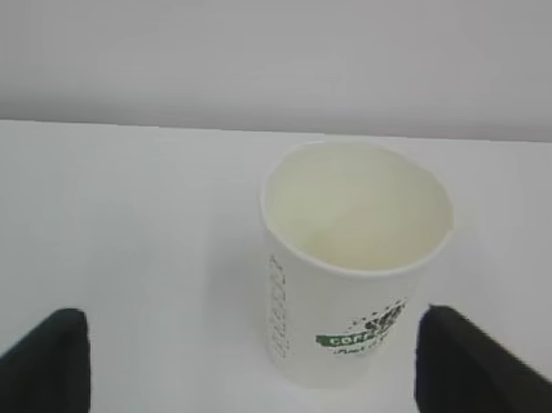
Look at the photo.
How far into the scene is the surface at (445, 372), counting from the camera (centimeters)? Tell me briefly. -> Depth: 10.5 centimetres.
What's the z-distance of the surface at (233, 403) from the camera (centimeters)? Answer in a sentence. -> I'd say 36.1 centimetres.
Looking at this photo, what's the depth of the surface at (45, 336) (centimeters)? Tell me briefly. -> Approximately 9.9 centimetres.
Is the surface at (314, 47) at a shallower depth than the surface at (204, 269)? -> No.
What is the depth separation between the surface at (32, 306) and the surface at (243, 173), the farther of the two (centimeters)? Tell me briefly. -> Looks like 12.5 centimetres.
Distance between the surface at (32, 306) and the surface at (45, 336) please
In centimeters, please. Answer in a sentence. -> The distance is about 32.1 centimetres.
